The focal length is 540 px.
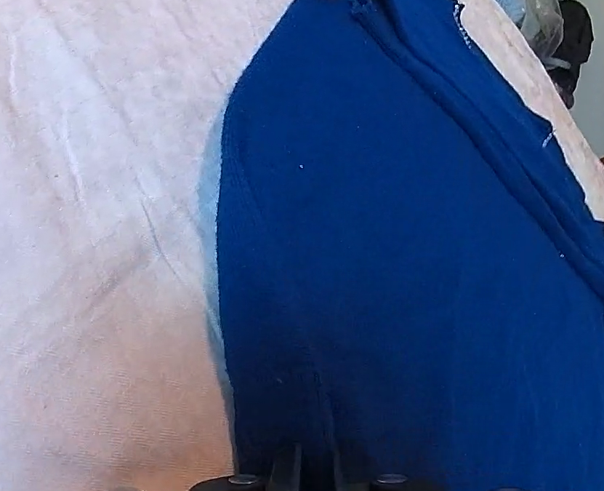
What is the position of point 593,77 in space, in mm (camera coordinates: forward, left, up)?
(2201, -1339, 829)

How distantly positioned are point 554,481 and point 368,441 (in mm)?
164

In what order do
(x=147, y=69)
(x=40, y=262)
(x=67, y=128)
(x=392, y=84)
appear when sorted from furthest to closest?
(x=392, y=84) > (x=147, y=69) > (x=67, y=128) > (x=40, y=262)

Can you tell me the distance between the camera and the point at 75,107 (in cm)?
15.7

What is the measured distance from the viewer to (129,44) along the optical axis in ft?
0.598

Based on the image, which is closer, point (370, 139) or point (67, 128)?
point (67, 128)

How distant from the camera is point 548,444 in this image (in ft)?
0.897

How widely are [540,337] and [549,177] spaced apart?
205mm

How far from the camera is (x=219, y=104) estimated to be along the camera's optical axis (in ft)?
0.668

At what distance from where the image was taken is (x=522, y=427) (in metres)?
0.257

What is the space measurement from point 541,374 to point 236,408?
0.726ft

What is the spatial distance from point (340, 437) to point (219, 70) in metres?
0.147

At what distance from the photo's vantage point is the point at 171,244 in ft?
0.538

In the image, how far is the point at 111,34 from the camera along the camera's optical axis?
0.584ft

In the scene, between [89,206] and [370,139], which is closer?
[89,206]

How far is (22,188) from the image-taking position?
0.134m

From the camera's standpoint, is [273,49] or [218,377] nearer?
[218,377]

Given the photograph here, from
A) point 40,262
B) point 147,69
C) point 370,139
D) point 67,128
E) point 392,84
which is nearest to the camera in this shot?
point 40,262

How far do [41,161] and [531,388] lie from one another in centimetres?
26.9

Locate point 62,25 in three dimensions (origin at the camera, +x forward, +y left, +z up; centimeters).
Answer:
(16.4, 8.1, 7.8)

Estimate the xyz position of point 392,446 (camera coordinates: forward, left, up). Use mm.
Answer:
(183, -32, -71)

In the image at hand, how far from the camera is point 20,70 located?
0.481 ft

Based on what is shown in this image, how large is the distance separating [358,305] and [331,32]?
0.553ft
